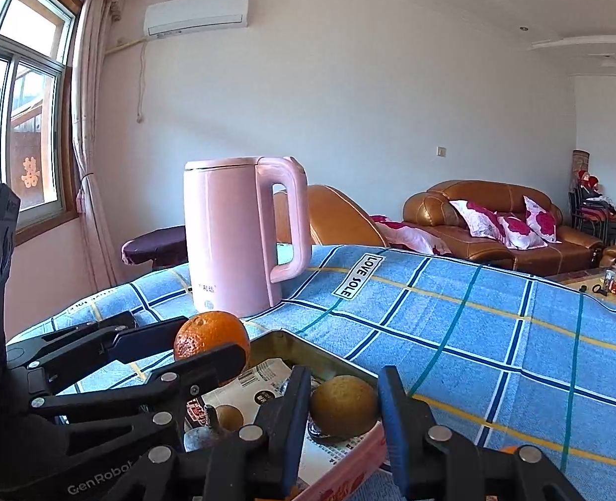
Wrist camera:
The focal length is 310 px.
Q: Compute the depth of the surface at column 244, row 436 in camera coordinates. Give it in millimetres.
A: 72 mm.
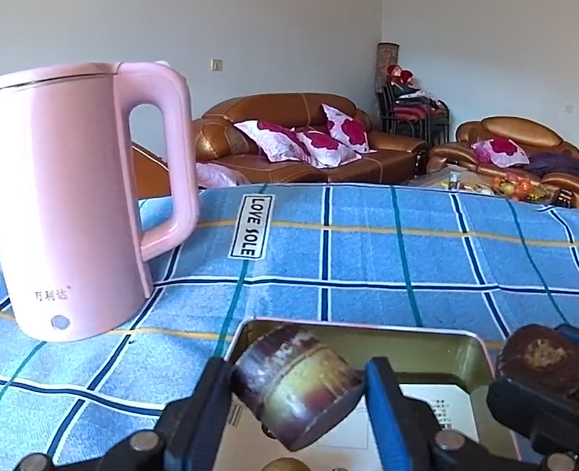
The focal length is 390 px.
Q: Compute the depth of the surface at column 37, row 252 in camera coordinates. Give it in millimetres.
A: 249 mm.
